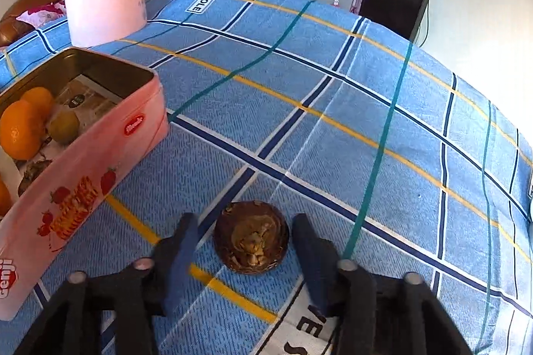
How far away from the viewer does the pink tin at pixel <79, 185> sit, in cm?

10.5 cm

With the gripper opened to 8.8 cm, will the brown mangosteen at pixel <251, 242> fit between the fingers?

yes

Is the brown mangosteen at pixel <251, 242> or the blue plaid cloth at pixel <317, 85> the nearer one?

the brown mangosteen

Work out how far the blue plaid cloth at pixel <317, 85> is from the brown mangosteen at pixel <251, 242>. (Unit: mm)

185 mm

